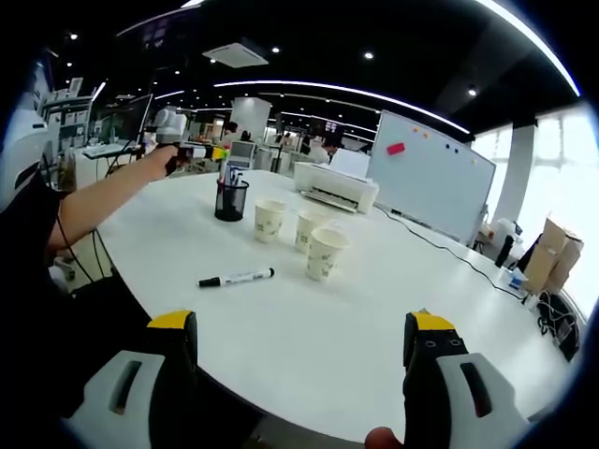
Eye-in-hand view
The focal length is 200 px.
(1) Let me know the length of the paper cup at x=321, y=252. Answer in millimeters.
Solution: 99 mm.
